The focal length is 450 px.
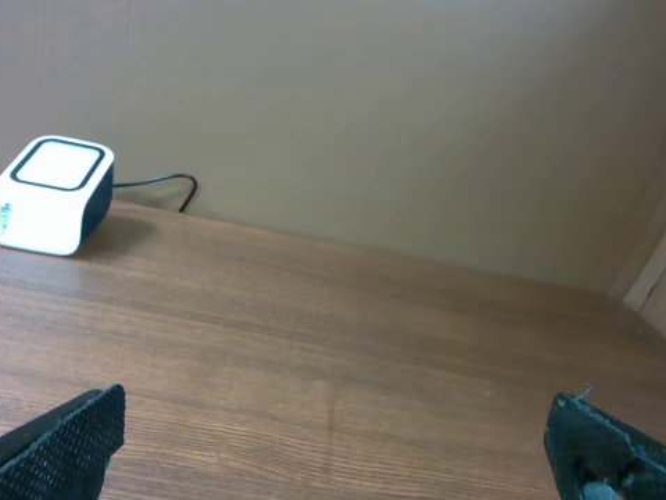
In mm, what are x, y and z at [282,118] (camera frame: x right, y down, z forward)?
(-65, -168, 575)

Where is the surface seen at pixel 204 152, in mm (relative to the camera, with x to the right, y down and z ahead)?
(-169, -128, 589)

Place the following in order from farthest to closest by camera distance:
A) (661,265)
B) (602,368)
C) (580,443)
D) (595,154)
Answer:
(661,265)
(595,154)
(602,368)
(580,443)

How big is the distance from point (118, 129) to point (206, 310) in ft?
0.970

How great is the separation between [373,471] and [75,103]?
544 millimetres

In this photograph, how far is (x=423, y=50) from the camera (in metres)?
0.547

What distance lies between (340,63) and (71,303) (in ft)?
1.304

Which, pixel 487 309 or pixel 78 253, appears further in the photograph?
pixel 487 309

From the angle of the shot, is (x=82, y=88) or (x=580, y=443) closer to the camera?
(x=580, y=443)

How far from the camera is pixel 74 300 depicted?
401 mm

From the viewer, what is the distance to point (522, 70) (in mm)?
562

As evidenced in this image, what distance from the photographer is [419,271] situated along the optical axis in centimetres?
62.2

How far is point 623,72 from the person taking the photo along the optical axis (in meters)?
0.569

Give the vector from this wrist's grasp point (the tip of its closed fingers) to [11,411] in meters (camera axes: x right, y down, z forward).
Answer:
(-0.208, 0.070, 0.193)

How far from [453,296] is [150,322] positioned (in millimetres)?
366

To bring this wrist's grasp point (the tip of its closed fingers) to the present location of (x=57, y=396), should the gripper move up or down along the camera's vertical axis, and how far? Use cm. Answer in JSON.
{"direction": "down", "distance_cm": 6.6}

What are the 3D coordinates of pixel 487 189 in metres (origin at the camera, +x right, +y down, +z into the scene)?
(0.216, -0.084, 0.629)

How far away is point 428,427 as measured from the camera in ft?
1.195

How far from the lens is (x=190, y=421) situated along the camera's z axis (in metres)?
0.315

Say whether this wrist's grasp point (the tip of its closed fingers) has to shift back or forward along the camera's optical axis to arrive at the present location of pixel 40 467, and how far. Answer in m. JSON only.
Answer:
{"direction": "back", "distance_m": 0.023}

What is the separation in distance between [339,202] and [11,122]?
0.432 meters

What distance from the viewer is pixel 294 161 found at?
0.600m

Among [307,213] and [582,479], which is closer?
[582,479]

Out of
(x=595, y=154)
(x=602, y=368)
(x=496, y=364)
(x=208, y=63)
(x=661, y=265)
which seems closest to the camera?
(x=496, y=364)

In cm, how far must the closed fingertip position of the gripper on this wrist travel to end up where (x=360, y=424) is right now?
27.3

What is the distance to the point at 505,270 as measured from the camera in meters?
0.685

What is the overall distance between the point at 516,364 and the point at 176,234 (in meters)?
0.422
